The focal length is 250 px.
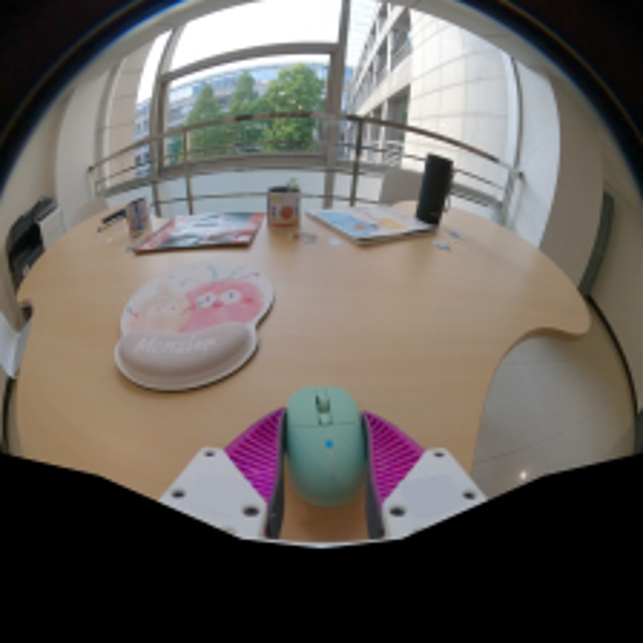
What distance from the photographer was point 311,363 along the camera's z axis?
252mm

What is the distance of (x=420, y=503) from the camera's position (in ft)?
0.209

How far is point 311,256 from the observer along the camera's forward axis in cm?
41.8

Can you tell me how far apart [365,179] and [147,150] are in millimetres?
1936

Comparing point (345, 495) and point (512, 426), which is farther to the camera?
point (512, 426)

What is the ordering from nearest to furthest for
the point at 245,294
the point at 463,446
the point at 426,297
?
the point at 463,446
the point at 245,294
the point at 426,297

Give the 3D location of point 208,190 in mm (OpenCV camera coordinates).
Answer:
(-917, -1046, 1677)

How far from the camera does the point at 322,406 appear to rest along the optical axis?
0.464ft

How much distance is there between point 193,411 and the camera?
19.6cm

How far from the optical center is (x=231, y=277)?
0.351m

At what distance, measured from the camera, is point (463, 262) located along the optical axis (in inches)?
18.61

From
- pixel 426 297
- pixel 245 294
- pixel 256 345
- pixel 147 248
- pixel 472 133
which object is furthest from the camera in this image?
pixel 472 133

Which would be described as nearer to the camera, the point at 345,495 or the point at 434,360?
the point at 345,495

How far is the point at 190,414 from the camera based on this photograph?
194 mm

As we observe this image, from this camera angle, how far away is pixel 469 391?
23.2 cm

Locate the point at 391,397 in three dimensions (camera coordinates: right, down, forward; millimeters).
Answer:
(67, 73, 226)

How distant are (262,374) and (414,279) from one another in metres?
0.288

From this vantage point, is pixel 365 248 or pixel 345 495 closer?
pixel 345 495

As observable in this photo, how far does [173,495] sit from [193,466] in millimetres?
21

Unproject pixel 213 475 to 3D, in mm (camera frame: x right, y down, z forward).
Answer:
(-43, 61, 78)

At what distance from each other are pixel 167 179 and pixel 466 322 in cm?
232.8

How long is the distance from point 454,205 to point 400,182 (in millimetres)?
895

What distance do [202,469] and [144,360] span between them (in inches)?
7.27
